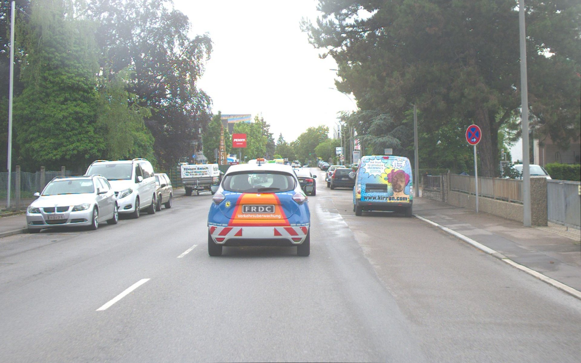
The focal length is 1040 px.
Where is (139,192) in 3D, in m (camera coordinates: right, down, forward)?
(-4.63, 0.46, 32.28)

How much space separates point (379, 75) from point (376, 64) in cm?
81

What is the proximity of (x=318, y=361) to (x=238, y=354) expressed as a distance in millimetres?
655

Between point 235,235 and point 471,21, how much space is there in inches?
860

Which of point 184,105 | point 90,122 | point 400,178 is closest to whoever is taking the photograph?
point 400,178

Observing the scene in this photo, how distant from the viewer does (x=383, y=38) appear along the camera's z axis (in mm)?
35690

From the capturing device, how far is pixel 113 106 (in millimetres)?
43203

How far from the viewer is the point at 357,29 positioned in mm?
36861

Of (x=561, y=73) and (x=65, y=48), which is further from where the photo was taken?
(x=65, y=48)

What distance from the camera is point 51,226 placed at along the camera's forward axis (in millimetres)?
26366

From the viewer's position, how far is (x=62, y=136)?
4191 centimetres

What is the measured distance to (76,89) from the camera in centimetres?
4263

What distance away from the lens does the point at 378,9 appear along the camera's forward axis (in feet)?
124

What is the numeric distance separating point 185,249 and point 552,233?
7.92m

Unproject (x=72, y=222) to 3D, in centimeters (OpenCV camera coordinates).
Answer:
(-546, 112, 2619)

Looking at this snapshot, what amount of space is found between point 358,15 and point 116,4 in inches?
1062

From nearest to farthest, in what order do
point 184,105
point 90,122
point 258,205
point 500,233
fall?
point 258,205 < point 500,233 < point 90,122 < point 184,105

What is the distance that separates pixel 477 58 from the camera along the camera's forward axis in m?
36.5

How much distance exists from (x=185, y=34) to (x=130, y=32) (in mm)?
3624

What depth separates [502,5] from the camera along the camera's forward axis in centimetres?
3184

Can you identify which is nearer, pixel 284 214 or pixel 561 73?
pixel 284 214

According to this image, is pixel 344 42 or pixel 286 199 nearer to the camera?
pixel 286 199

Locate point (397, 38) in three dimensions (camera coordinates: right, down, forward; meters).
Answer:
(3.71, -4.73, 35.48)
